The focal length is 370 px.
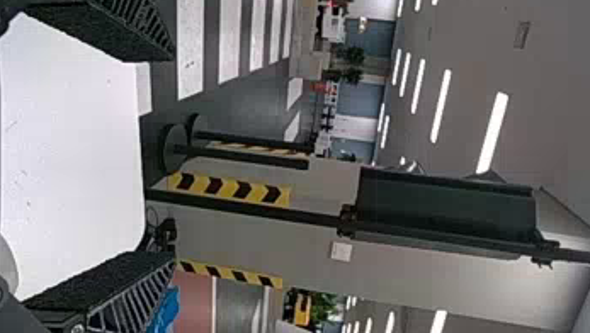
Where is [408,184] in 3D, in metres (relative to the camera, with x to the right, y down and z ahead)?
(0.474, 0.074, 1.519)

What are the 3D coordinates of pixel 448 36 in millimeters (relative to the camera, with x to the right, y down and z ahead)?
(2683, -2280, 6277)

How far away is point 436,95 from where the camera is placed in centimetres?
654.2

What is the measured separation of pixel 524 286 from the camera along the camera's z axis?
2279mm

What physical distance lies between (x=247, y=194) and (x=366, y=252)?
33.30 inches

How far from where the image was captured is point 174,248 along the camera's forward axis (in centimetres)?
253.2

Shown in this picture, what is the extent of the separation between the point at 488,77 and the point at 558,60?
140.8 centimetres

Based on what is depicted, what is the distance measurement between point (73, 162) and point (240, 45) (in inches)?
128.29

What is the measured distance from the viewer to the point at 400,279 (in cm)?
239.1

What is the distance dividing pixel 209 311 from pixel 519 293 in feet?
9.203

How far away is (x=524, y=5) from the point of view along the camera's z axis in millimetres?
3519

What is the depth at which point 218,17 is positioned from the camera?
2844 mm

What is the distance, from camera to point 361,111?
13718 mm

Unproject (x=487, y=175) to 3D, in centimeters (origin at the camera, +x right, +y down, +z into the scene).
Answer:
(89.1, 4.3, 167.4)

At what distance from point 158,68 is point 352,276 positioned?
174.7 centimetres

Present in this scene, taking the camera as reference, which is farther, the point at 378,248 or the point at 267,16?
the point at 267,16

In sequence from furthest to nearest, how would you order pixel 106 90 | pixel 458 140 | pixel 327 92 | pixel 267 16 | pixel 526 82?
pixel 327 92, pixel 458 140, pixel 267 16, pixel 526 82, pixel 106 90

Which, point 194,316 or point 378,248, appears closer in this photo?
point 378,248

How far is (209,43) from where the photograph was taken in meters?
2.746

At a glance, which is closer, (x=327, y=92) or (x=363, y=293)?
(x=363, y=293)

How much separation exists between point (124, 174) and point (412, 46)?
10.111 m

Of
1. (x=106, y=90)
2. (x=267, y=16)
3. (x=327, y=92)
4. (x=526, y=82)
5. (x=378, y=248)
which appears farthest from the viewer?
(x=327, y=92)

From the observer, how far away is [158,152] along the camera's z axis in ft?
7.367
